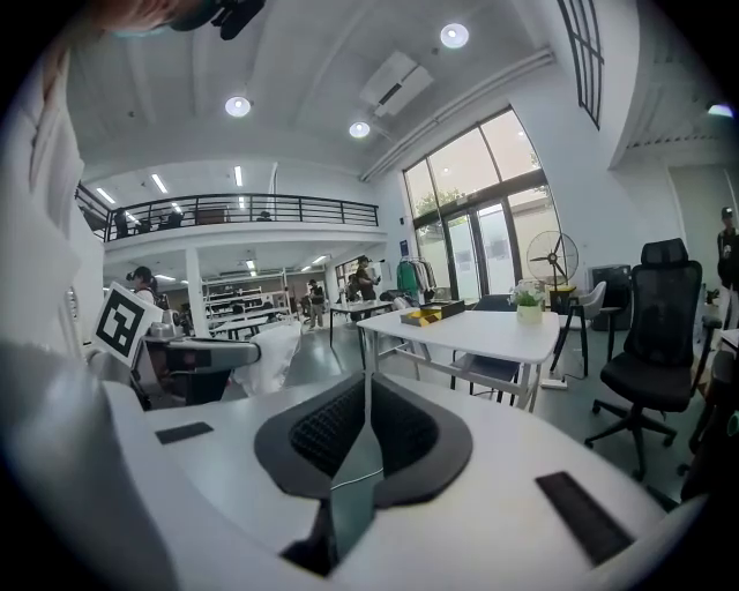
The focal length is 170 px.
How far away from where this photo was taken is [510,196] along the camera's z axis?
279.0cm

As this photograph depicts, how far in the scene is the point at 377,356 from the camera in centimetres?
133.9

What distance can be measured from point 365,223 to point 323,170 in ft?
7.424

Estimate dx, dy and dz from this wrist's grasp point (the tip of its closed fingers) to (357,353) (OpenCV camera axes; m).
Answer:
(-0.212, 0.970, 2.548)

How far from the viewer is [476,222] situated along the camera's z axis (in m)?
3.535

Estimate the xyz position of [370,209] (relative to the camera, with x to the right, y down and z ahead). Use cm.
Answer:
(-4.1, -272.6, 568.0)

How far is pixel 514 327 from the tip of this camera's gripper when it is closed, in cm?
82.4

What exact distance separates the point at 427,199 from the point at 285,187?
409.6cm

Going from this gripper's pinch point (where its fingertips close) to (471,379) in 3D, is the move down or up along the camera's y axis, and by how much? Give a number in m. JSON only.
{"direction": "down", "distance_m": 0.450}

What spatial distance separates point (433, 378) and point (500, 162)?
4367 mm

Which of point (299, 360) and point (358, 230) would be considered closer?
point (299, 360)

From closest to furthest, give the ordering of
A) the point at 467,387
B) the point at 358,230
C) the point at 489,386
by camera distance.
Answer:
the point at 489,386
the point at 467,387
the point at 358,230

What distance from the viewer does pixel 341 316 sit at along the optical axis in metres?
5.956

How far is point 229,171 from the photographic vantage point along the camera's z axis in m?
4.283

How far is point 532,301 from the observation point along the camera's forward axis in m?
0.598

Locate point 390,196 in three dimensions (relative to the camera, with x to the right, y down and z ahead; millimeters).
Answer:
(630, -2970, 5227)

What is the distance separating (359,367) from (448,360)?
123.9 centimetres

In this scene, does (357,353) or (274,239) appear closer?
(357,353)

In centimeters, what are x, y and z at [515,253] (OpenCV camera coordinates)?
(294.1, -72.8, 293.7)

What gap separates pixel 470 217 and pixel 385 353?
12.619 feet

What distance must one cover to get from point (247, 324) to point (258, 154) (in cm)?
496.0

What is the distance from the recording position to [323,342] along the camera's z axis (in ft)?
11.372

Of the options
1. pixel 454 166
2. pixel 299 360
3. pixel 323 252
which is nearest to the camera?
pixel 299 360

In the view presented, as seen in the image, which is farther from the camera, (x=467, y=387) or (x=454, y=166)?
(x=454, y=166)

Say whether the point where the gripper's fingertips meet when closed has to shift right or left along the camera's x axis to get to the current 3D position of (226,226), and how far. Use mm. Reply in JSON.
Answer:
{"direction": "left", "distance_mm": 3208}

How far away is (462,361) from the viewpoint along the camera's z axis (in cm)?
103.3

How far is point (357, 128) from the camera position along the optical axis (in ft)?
11.629
